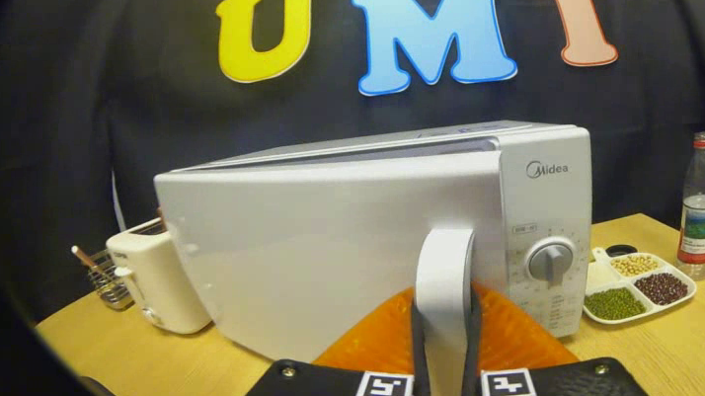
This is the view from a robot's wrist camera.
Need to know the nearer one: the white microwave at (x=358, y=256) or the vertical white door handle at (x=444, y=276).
the vertical white door handle
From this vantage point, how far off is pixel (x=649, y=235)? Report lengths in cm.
34.3 cm
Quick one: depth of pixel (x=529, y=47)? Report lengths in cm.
51.6 cm
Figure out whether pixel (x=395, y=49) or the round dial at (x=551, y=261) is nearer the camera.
the round dial at (x=551, y=261)
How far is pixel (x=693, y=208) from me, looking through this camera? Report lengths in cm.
20.6 cm
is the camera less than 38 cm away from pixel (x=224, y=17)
no
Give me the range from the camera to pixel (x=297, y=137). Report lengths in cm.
68.0 cm
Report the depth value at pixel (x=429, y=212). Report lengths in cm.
13.5 cm
